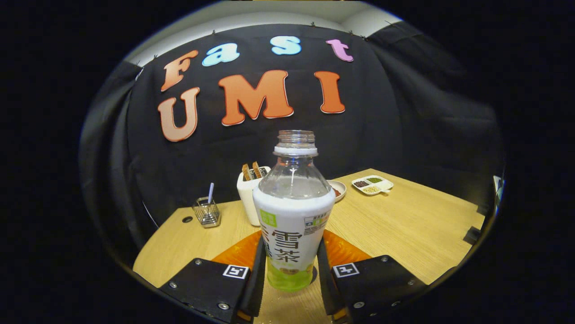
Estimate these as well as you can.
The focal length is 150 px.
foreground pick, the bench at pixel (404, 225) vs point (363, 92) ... the bench at pixel (404, 225)
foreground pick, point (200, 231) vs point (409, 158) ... point (200, 231)
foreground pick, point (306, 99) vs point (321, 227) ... point (321, 227)
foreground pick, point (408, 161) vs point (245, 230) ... point (245, 230)
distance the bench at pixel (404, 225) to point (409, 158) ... 97.8 cm
